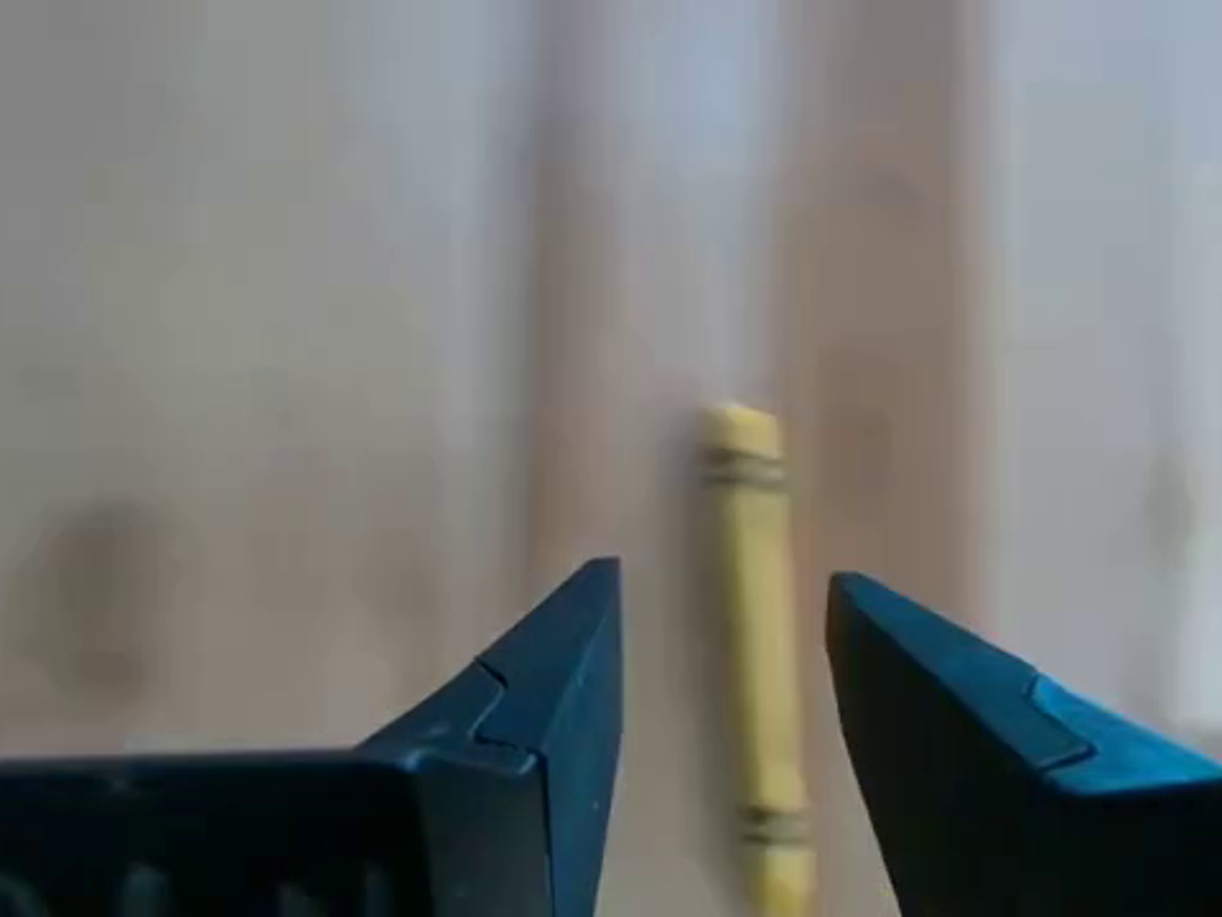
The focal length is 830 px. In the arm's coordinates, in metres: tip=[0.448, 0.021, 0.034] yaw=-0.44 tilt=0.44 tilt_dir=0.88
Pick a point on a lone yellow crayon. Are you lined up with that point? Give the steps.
Lone yellow crayon: at (749, 625)
Where the gripper would land: (705, 576)
Offset right in the image: about 0.007 m
Offset up in the image: about -0.009 m
Image right, in the arm's axes = (cos(yaw), sin(yaw)) = (cos(-0.44), sin(-0.44)) = (0.905, -0.426)
Image up, in the arm's axes = (-sin(yaw), cos(yaw)) = (0.426, 0.905)
Move = offset right * image right + offset up * image up = 0.007 * (0.905, -0.426) + (-0.009) * (0.426, 0.905) = (0.003, -0.011) m
New position = tip + move = (0.448, 0.021) + (0.003, -0.011) = (0.451, 0.010) m
Distance to move = sqrt(0.003^2 + (-0.011)^2) = 0.011 m
Lined up (within 0.02 m)? 0.011 < 0.02, so yes
